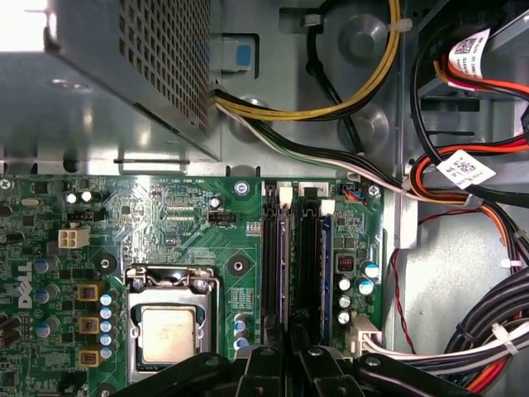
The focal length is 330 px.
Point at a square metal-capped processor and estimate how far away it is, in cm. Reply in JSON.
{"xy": [168, 339], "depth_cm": 17.9}
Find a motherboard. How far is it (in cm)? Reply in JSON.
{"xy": [133, 275], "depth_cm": 18.0}
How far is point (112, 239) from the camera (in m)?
0.183
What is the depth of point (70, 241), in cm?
17.2
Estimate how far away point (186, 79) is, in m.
0.111
